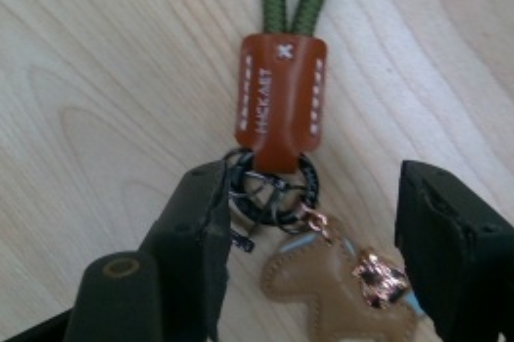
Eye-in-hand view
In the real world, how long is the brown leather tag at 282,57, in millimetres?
About 40 mm.
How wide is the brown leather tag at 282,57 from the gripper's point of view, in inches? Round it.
1 in, roughly.
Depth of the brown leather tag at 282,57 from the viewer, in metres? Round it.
It's roughly 0.12 m from the lens.
